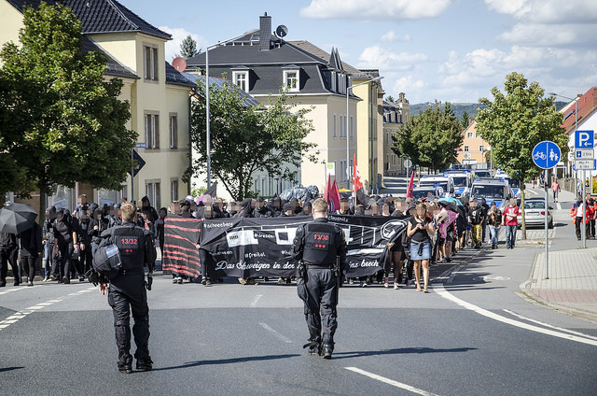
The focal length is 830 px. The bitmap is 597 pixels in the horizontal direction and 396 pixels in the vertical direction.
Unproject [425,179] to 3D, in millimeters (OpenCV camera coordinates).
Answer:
(7402, -1057, 48500)

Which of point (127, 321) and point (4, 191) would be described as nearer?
point (127, 321)

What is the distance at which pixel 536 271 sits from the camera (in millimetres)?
19609

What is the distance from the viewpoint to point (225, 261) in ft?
57.9

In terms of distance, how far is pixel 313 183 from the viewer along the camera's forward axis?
65.3 m

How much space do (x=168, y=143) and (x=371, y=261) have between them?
69.8ft

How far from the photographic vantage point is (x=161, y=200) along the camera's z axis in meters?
36.5

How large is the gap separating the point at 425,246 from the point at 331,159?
157ft

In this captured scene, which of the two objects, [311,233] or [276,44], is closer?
[311,233]

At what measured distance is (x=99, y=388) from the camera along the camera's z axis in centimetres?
807

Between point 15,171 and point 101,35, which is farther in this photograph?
point 101,35

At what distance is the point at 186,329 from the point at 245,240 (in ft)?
20.1

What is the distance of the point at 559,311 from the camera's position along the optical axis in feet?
44.4

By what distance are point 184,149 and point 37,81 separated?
742 inches

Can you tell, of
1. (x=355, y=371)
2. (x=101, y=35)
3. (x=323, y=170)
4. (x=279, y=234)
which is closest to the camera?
(x=355, y=371)

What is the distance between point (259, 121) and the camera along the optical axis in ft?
131

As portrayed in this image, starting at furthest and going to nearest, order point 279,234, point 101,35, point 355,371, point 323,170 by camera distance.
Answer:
point 323,170, point 101,35, point 279,234, point 355,371

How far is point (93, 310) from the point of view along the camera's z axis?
13.5 m

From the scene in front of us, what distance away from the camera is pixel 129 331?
8891 mm

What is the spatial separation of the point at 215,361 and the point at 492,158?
2454 centimetres

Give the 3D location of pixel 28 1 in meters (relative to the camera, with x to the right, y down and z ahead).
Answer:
(-10.20, -7.41, 31.50)

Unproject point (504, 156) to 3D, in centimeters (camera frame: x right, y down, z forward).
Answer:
(763, -154, 3094)

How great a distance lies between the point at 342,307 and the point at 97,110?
9.52 meters
